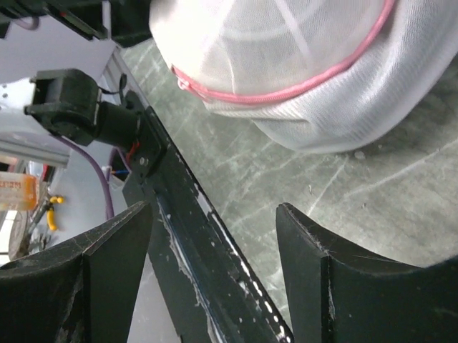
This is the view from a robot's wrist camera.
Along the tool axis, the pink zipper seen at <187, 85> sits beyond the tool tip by nine centimetres.
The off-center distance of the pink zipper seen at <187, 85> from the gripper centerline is two centimetres left.
